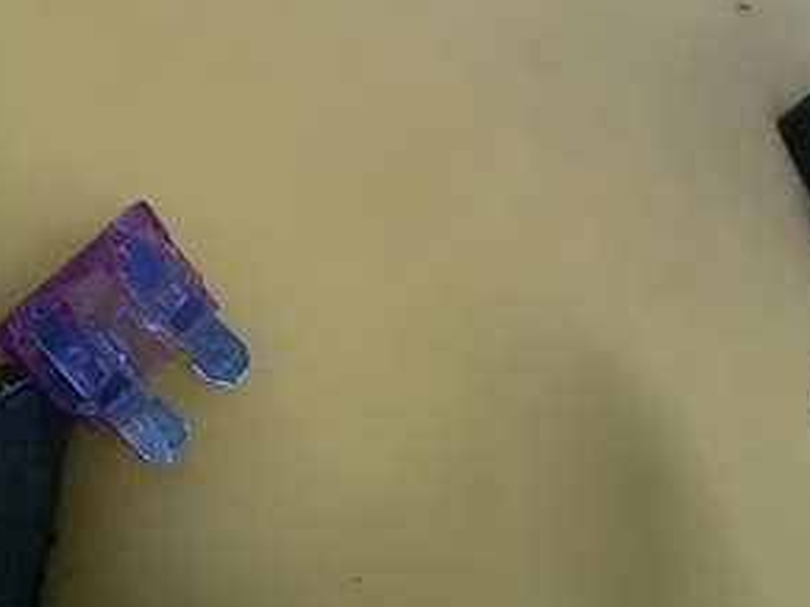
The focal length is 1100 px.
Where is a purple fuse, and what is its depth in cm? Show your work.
Location: (112, 324)
Edges: (63, 411), (204, 284)
Size in pixels = √((204 - 63)² + (411 - 284)²) = 190 px
Real size ≈ 1.7 cm
Depth = focal length × real size / size in pixels = 1100 × 1.7 / 190 = 9.8 cm
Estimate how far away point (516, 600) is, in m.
0.107
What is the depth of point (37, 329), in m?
0.087
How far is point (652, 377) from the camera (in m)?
0.134
